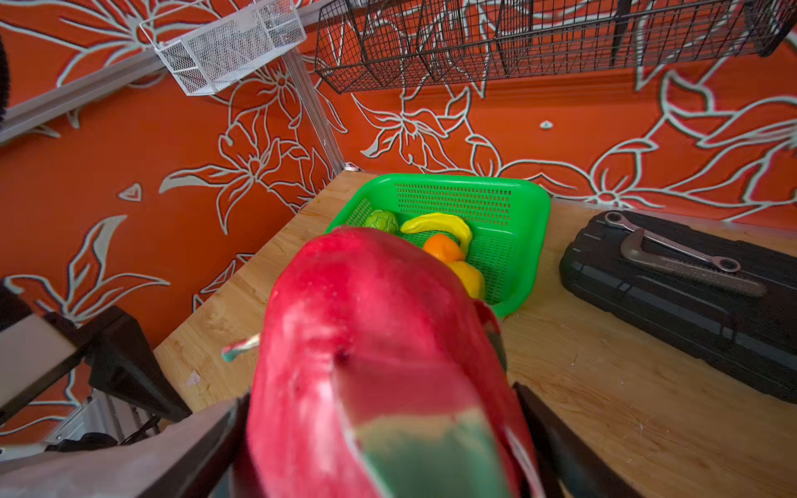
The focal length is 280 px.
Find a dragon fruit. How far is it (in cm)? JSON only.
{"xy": [379, 345], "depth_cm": 6.5}
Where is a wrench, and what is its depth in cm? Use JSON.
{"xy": [666, 265], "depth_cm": 33.5}
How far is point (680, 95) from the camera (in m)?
0.387
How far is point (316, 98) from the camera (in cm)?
81.7
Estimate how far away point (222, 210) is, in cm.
70.8
